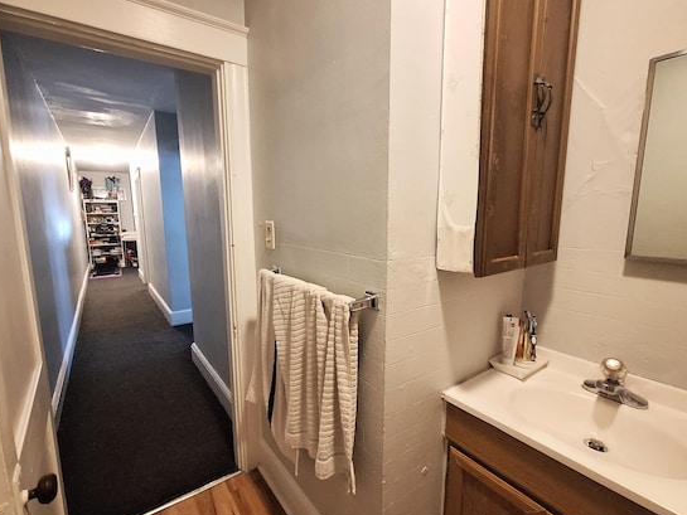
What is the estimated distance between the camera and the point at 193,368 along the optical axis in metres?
2.73

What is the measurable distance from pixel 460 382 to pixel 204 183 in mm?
1940

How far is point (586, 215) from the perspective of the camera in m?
1.17

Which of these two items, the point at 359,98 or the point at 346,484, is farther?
the point at 346,484

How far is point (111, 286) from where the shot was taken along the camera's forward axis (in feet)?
18.9

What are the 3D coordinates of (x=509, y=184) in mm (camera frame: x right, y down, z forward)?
(460, -203, 936)

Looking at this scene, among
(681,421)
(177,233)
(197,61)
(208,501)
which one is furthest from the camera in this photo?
(177,233)

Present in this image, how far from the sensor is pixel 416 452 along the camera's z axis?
1069 mm

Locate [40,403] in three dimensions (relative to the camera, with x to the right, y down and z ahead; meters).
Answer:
(-0.94, 0.46, 0.95)

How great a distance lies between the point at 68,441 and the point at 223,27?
2.40 meters

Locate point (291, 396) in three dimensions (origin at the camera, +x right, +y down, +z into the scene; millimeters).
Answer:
(-178, 470, 1085)

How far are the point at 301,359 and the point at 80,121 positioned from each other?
14.5 ft

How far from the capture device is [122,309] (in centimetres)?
435

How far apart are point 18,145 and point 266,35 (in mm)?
1568

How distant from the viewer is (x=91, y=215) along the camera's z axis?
7.20 meters

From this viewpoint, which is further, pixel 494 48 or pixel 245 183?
pixel 245 183

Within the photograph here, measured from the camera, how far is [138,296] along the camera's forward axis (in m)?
4.99

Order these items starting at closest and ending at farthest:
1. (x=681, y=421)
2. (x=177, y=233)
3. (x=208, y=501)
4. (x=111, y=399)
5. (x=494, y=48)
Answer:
(x=494, y=48)
(x=681, y=421)
(x=208, y=501)
(x=111, y=399)
(x=177, y=233)

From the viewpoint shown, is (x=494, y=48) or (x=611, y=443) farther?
(x=611, y=443)

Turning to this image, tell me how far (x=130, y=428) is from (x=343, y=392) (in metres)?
1.82

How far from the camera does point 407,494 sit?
1.07 metres

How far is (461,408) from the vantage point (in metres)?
1.06

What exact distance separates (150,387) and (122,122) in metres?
3.16
